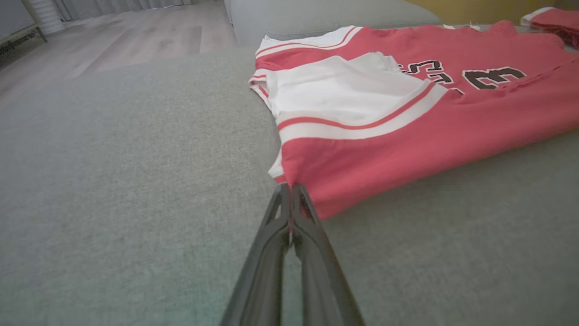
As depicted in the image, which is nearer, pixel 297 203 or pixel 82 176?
pixel 297 203

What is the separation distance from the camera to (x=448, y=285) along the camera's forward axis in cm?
10.9

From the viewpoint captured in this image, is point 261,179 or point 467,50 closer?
point 261,179

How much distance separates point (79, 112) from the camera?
219 mm

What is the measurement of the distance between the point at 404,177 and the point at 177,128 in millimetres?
176

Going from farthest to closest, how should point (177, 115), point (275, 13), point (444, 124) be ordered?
point (275, 13) → point (177, 115) → point (444, 124)

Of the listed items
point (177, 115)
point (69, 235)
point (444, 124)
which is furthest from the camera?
point (177, 115)

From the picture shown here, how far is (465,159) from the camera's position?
13.5cm

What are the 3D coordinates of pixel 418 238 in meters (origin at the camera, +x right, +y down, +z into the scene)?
(0.073, 0.037, 0.123)

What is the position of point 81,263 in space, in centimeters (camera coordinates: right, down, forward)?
(-11.4, 5.0, 11.5)

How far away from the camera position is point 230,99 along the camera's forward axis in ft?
0.695

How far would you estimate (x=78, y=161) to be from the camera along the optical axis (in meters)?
0.165

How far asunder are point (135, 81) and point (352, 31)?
280 millimetres

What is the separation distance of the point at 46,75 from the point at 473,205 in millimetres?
2163

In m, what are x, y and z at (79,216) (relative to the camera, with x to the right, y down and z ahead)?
(-0.132, 0.028, 0.133)

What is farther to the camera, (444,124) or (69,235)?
(444,124)

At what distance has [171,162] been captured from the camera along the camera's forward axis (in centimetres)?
16.0

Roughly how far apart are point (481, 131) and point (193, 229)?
19.7 centimetres

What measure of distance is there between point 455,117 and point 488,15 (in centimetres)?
73.0

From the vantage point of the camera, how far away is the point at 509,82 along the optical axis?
20.7 centimetres

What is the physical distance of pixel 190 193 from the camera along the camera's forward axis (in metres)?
0.142

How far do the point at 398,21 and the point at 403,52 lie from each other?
44.0 centimetres

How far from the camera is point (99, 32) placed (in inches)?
79.02
